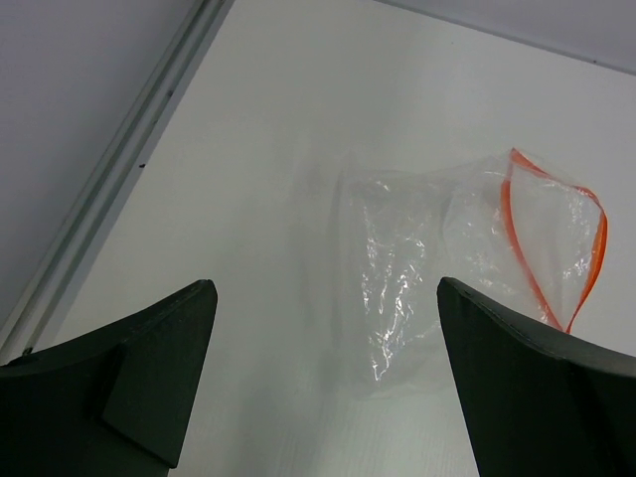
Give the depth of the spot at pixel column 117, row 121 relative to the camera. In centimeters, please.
approximately 47.6 cm
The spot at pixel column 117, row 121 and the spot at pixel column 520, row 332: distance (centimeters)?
approximately 51.6 cm
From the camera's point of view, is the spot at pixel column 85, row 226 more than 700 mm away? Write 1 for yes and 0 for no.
0
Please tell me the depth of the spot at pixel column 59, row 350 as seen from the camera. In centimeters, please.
approximately 8.2 cm
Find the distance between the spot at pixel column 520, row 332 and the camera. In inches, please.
approximately 3.6 in
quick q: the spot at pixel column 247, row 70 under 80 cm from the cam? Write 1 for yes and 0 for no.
1
